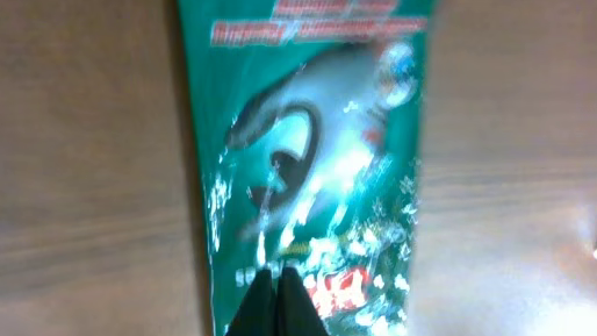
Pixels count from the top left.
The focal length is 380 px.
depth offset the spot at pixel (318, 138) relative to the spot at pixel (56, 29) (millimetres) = 47
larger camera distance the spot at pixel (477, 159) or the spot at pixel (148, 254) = spot at pixel (477, 159)
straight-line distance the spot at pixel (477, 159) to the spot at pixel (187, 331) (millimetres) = 231
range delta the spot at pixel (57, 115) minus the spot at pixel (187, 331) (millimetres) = -69
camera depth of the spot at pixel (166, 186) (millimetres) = 188
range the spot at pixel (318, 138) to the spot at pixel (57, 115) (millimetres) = 119
